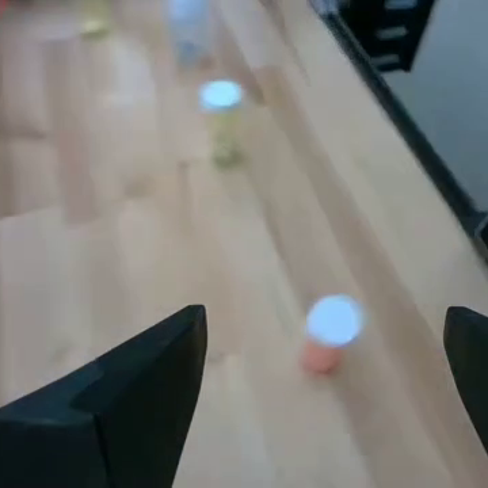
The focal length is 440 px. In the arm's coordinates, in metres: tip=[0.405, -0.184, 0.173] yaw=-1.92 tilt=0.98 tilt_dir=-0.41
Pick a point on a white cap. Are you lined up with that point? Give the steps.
White cap: pixel (334, 320)
Going straight down, the gripper lands at: (282, 457)
Error right in the image ≈ 0.021 m
Error up in the image ≈ 0.052 m
Image right, in the arm's axes = (cos(yaw), sin(yaw)) = (cos(-1.92), sin(-1.92)) = (-0.342, -0.940)
Image up, in the arm's axes = (-sin(yaw), cos(yaw)) = (0.940, -0.342)
Move = error right × image right + error up × image up = 0.021 × (-0.342, -0.940) + 0.052 × (0.940, -0.342) = (0.042, -0.038) m
New position = tip + move = (0.405, -0.184) + (0.042, -0.038) = (0.447, -0.222) m
Length of the move = √(0.042² + (-0.038)²) = 0.057 m
Lined up (within 0.02 m)? 0.057 ≥ 0.02, so no
